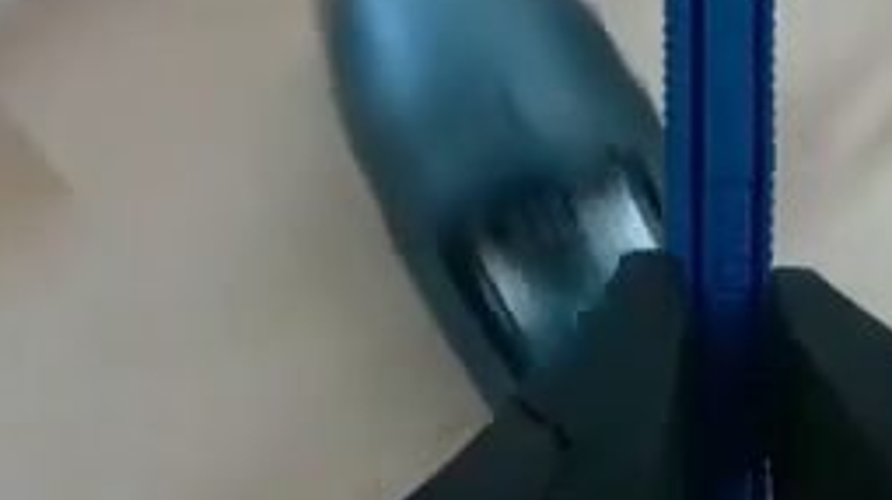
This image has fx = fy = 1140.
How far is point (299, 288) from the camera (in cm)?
18.9
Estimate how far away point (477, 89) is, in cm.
15.9
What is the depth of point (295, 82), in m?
0.200
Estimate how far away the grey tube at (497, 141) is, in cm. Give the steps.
True size: about 4.2 cm
Opposite edges: (378, 201), (631, 74)
Size in the image = sqrt((631 - 378)^2 + (201 - 74)^2) = 283 px
Depth = focal length * true size / size in the image = 1140 * 4.2 / 283 = 16.9 cm
